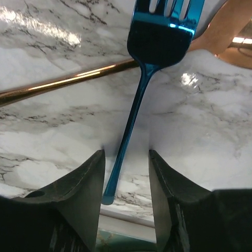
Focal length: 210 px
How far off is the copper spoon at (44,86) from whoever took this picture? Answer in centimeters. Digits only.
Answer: 11.8
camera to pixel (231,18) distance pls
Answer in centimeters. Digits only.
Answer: 8.2
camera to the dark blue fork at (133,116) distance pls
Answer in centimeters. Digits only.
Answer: 12.8
